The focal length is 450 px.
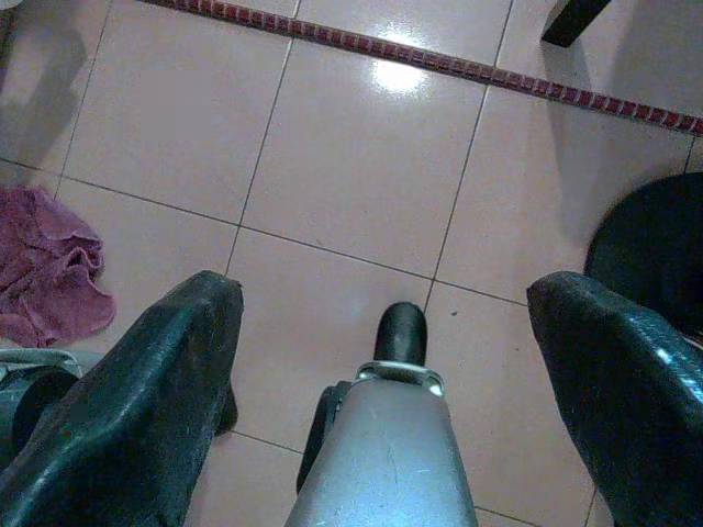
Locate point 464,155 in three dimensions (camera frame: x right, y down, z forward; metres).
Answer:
(0.165, -0.152, 0.644)

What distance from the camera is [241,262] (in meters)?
0.673

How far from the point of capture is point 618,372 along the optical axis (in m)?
0.069

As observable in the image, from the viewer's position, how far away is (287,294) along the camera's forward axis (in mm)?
667

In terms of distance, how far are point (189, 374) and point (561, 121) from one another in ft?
2.251

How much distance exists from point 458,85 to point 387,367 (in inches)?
19.50

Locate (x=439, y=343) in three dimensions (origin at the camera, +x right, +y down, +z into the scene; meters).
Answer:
(0.130, 0.124, 0.649)

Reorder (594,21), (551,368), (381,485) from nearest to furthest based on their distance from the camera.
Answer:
(551,368), (381,485), (594,21)

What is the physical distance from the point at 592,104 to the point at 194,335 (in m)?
0.706

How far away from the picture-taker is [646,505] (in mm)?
65

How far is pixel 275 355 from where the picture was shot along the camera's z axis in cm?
66.9

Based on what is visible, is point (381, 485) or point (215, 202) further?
point (215, 202)

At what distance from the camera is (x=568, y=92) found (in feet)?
2.056

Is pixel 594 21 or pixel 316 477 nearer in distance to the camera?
pixel 316 477

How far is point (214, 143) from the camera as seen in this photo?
677 mm

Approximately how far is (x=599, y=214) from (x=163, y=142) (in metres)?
0.660

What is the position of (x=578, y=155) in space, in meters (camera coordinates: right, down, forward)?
(0.326, -0.149, 0.630)

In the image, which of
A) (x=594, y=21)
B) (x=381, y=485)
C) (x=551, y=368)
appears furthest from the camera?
(x=594, y=21)

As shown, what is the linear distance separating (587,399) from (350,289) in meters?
0.582

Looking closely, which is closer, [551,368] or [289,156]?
[551,368]

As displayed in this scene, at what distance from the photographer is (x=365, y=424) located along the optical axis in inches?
8.10

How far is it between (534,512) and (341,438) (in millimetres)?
583

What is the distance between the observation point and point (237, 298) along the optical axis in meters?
0.097
